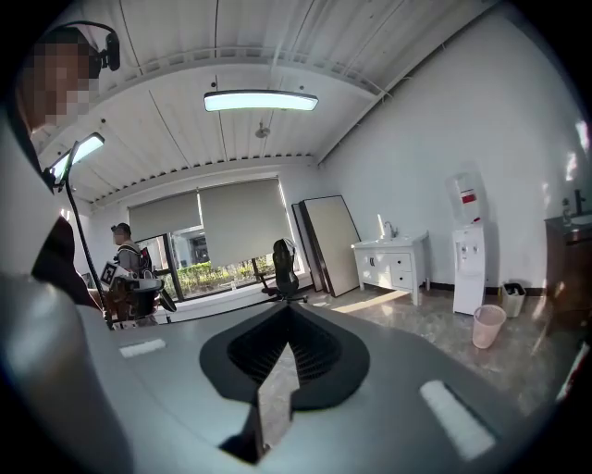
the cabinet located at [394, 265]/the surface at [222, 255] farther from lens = surface at [222, 255]
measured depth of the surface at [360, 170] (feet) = 7.3
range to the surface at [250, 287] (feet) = 8.4
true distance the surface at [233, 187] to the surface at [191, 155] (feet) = 3.4
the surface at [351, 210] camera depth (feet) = 8.9
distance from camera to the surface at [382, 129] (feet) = 5.2
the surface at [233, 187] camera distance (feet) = 9.0
